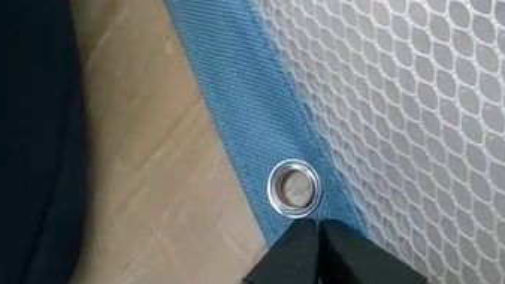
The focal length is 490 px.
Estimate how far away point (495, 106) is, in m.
0.10
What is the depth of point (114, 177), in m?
0.14
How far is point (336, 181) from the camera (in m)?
0.11
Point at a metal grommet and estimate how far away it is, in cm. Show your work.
Location: (292, 169)
Edge pixels: (273, 168), (313, 209)
Size in pixels = sqrt((313 - 273)**2 + (209 - 168)**2) = 57 px
True size ~ 1.3 cm
Depth = focal length * true size / size in pixels = 490 * 1.3 / 57 = 11.2 cm
